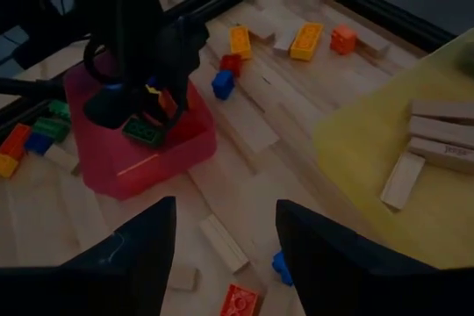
Should a gripper that must stay clear of the blue brick near (222, 83) avoid moving left from the plain wooden block near (407, 168), as seen by the camera?
a. no
b. yes
b.

Knock the tan wooden block near (460, 135) into the blue brick near (222, 83): which way does the blue brick near (222, 83) go on camera, right or left?
a. left
b. right
a.

If you read the photo like a line of Hebrew text, does the tan wooden block near (460, 135) come before or after the middle?
a. after
b. before
b.

Sweeping a ruler's edge top-to-bottom across the picture, which object does it meet first, the blue brick near (222, 83) or the tan wooden block near (460, 135)?
a. the blue brick
b. the tan wooden block
a.

